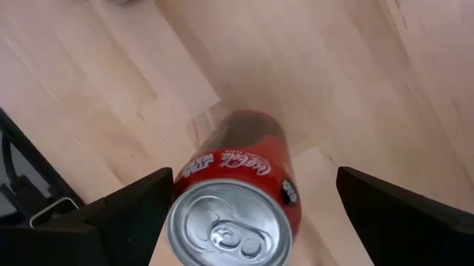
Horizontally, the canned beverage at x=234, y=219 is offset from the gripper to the left.
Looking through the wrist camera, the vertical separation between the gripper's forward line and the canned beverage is 0.9 centimetres down.
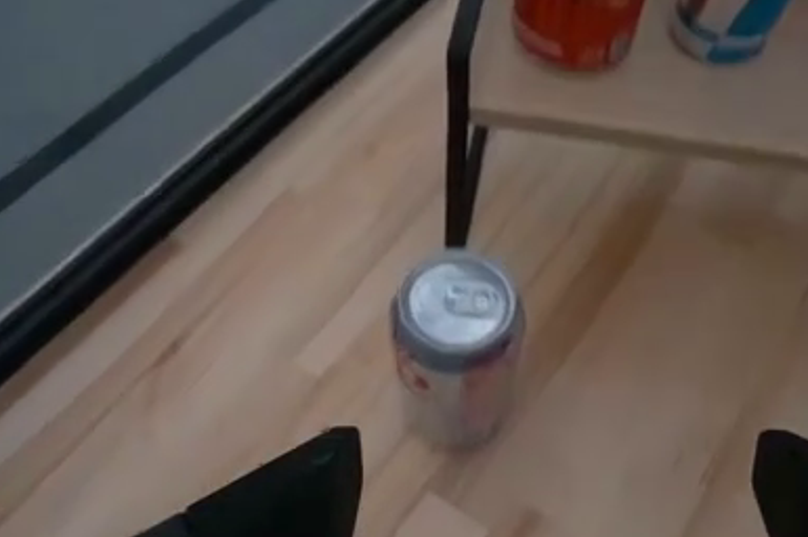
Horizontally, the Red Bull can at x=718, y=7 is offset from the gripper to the right.
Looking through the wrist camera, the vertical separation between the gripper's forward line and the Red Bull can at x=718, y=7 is 9.9 centimetres up.
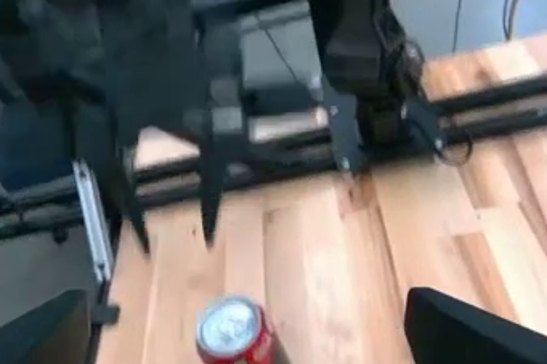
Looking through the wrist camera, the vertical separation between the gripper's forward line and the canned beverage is 17.9 centimetres down.
